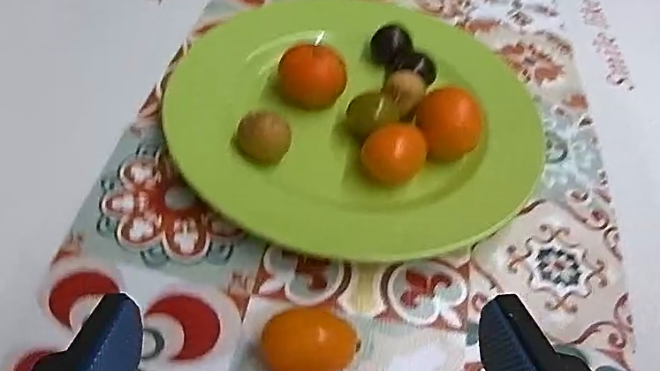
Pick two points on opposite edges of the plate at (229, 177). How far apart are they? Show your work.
Real size ≈ 21.5 cm
Opposite edges: (161, 102), (546, 159)
Size in the image = √((546 − 161)² + (159 − 102)²) = 389 px
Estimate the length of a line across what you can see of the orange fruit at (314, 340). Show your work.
Real size ≈ 3.8 cm
Opposite edges: (263, 366), (351, 322)
Size in the image = √((351 − 263)² + (366 − 322)²) = 98 px
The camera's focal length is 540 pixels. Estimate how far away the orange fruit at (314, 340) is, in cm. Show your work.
Distance from the camera = focal length × real size / size in the image = 540 × 3.8 / 98 = 20.9 cm
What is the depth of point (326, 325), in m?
0.202
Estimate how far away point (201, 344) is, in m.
0.220
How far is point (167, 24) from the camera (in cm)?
38.3
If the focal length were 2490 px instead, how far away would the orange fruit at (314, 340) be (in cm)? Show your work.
Distance from the camera = focal length × real size / size in the image = 2490 × 3.8 / 98 = 96.6 cm
